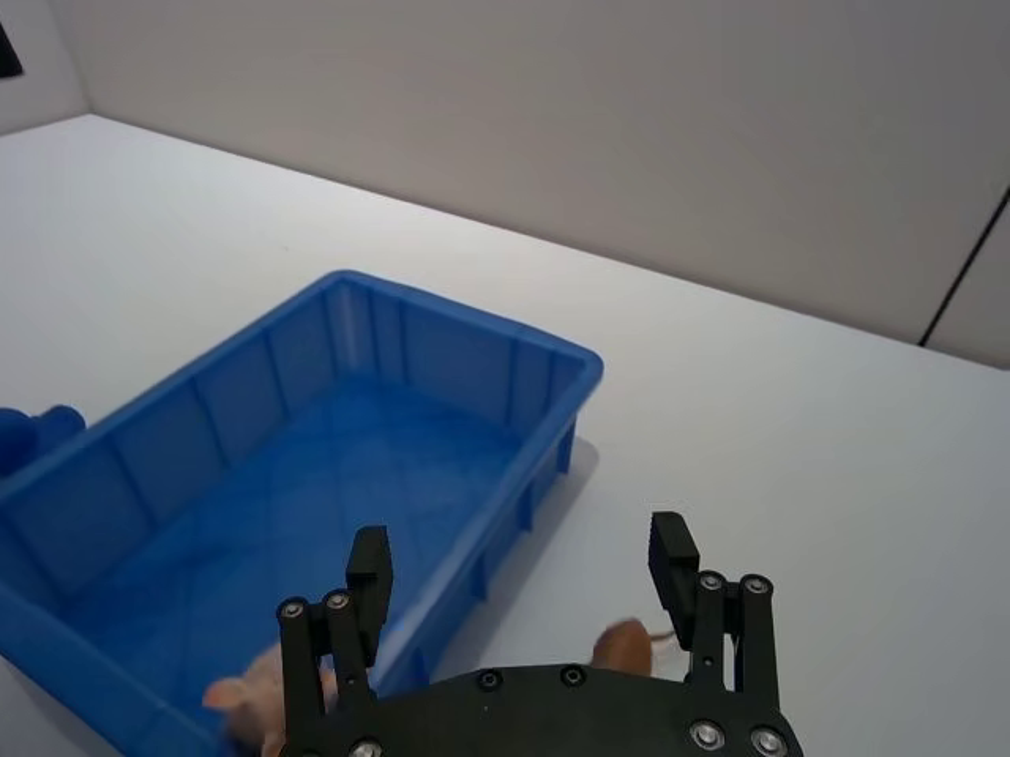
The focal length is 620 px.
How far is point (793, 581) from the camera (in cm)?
30.5
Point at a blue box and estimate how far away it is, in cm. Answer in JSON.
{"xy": [376, 401], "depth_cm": 38.7}
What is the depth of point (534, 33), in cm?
48.6
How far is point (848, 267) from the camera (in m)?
0.47
